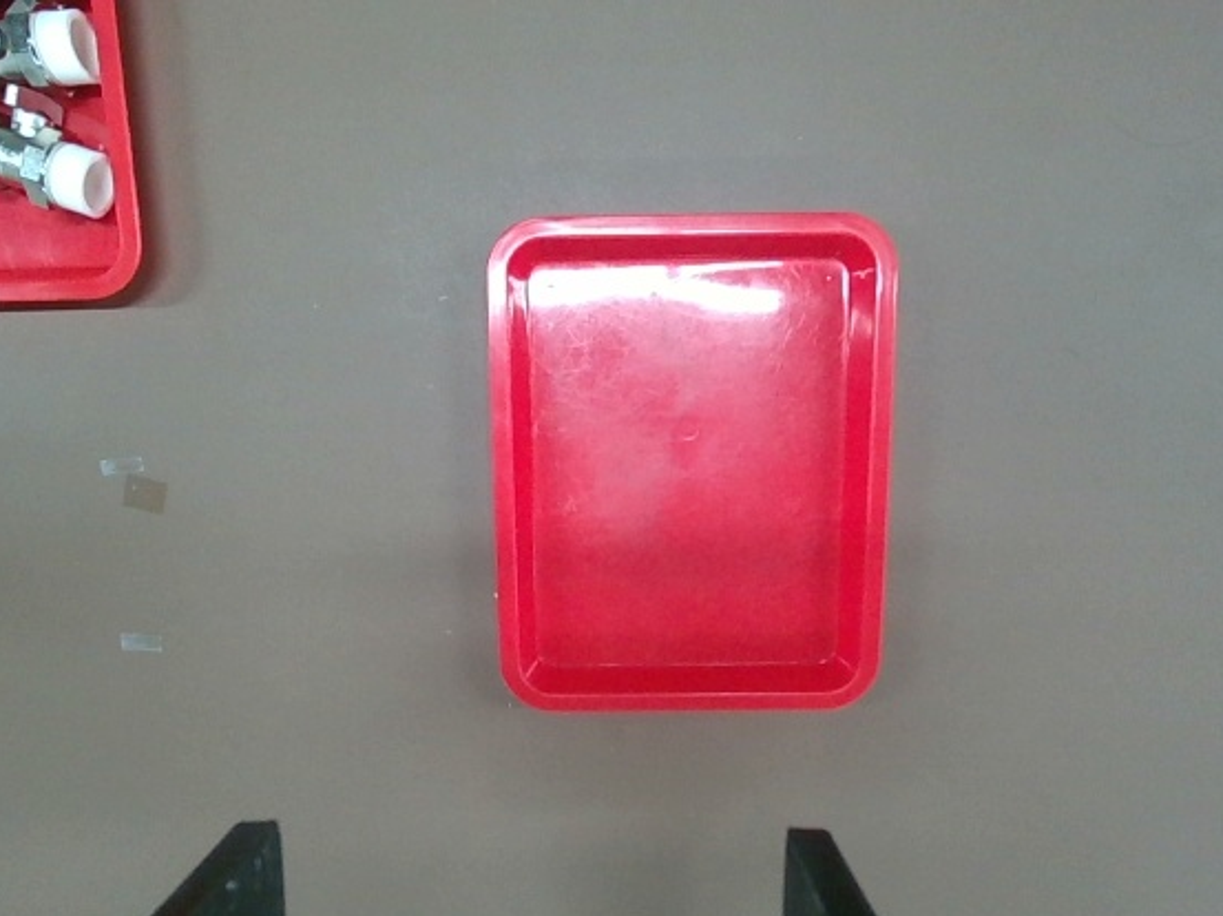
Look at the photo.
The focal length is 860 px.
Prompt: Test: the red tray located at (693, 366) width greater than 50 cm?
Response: nope

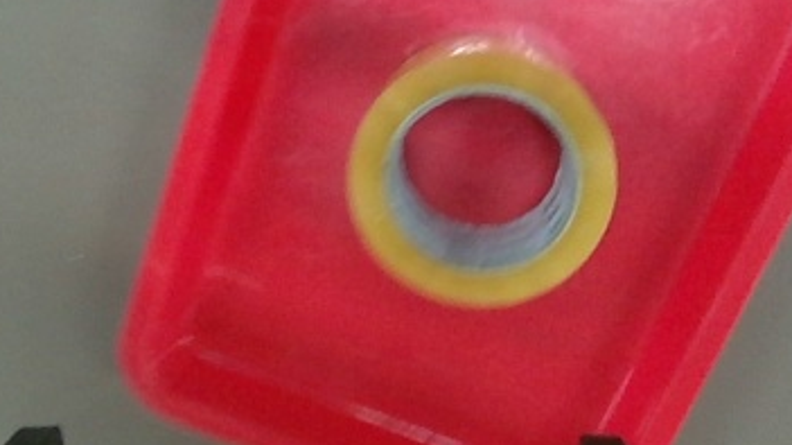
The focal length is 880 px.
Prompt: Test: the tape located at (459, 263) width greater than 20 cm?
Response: nope

